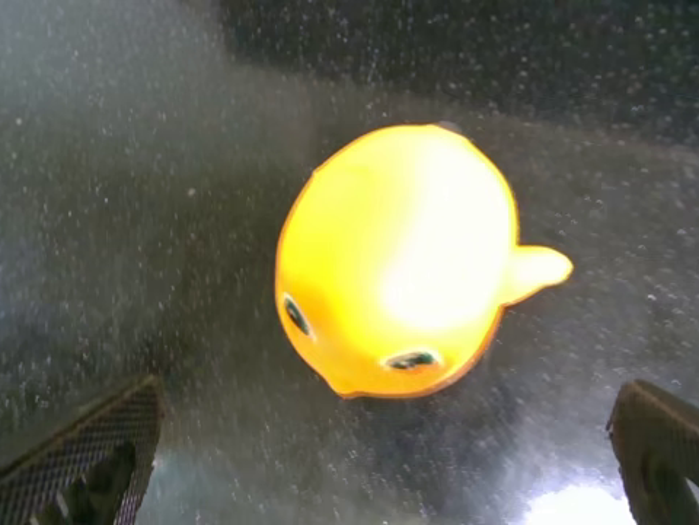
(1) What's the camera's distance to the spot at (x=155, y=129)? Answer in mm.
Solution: 288 millimeters
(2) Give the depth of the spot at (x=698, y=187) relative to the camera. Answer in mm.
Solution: 223 millimeters
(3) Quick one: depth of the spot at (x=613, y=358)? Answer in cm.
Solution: 20.9 centimeters
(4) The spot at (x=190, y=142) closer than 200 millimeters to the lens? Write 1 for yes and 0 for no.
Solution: 0
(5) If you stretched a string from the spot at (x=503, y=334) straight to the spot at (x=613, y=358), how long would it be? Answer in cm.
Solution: 4.9 centimeters
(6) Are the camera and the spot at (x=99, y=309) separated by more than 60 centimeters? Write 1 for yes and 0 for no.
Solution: 0
